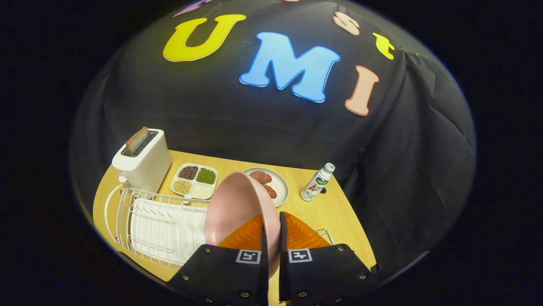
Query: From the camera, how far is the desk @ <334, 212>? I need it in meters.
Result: 0.511 meters from the camera.
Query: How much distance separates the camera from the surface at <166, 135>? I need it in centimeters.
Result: 48.4 centimeters from the camera.
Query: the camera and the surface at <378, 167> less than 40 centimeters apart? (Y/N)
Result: N.
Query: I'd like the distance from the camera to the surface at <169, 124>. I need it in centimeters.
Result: It's roughly 45.6 centimeters from the lens.
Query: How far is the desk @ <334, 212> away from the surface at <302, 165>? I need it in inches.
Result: 13.3 inches
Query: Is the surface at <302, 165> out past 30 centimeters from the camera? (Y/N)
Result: Y.
